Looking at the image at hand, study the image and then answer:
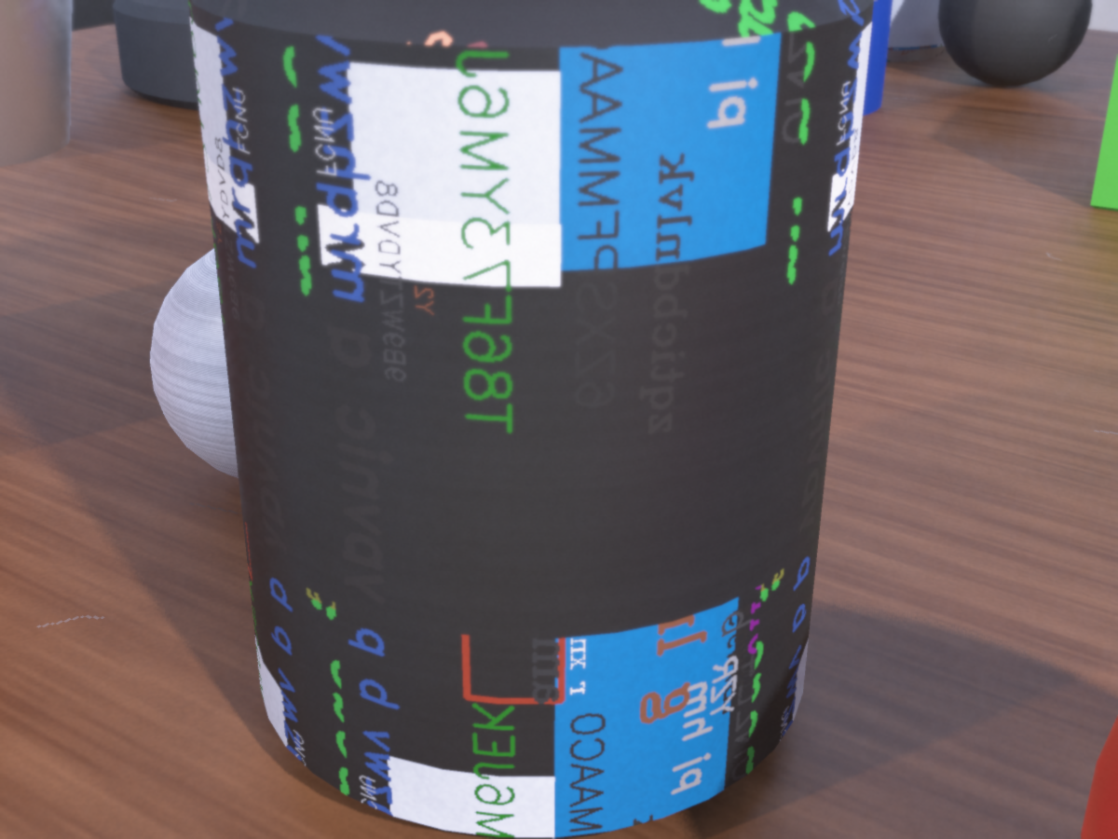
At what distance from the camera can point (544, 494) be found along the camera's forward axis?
0.133 meters

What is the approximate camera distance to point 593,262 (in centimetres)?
12.4

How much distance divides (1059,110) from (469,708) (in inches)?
17.00

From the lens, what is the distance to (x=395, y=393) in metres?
0.131

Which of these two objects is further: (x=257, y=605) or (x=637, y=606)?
(x=257, y=605)

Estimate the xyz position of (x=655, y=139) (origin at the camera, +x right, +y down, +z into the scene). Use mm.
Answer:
(8, -25, 120)

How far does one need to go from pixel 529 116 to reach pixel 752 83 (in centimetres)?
2.1

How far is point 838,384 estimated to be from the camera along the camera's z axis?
279mm

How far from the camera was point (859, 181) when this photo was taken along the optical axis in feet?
1.363

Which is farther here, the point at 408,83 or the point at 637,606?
the point at 637,606

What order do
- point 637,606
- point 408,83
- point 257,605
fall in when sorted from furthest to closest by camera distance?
point 257,605, point 637,606, point 408,83

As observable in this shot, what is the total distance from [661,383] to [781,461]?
0.021 metres

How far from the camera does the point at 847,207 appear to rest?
14.4 centimetres

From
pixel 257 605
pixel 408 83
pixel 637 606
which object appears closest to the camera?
pixel 408 83

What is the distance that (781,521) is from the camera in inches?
5.88

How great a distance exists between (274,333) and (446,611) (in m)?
0.033

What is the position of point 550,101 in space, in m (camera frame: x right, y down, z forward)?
(-0.001, -0.027, 0.117)

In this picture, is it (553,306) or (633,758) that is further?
(633,758)

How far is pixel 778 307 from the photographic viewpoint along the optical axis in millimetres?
135

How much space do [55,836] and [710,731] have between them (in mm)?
77

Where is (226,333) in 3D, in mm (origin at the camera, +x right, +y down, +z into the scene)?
(-36, -9, 150)

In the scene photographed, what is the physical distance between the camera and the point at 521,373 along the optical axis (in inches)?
5.03
